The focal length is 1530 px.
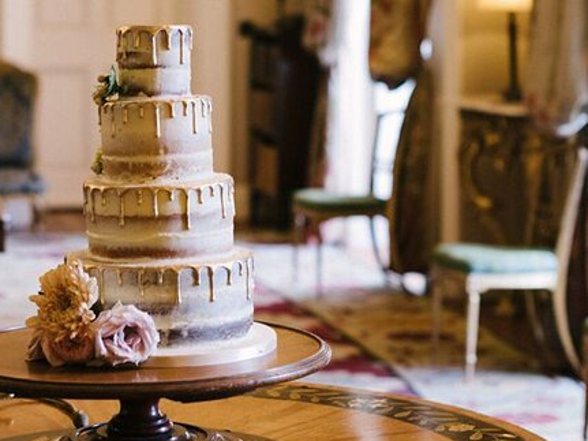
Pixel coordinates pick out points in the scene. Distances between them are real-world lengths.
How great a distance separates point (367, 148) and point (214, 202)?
7.31m

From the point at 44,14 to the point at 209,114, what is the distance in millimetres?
8895

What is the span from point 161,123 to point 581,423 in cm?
337

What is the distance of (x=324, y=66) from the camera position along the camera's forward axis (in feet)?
30.2

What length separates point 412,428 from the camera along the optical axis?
2.25m

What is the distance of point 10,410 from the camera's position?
2337mm

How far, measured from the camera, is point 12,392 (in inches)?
73.6

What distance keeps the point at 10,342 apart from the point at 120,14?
886cm

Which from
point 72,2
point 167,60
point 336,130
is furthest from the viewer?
point 72,2

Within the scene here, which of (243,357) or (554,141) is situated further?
(554,141)

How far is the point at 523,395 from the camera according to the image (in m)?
5.44

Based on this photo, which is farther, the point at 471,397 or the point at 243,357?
the point at 471,397

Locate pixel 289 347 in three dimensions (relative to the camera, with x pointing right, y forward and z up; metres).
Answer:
(-0.01, 2.07, -0.17)

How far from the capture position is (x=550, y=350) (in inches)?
229

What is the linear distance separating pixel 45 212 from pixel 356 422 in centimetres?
860

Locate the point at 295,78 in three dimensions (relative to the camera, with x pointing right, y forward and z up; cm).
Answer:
(1, 950, 88)

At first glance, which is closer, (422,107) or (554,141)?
(554,141)

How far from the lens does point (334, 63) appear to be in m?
9.03

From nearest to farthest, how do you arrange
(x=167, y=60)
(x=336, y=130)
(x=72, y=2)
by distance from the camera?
(x=167, y=60) → (x=336, y=130) → (x=72, y=2)

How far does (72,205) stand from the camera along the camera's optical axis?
10.9 meters

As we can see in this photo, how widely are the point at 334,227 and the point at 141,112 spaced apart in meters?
7.80

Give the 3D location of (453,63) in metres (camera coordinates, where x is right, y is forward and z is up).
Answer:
(0.73, 7.00, 0.72)

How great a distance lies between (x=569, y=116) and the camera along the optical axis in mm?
5619
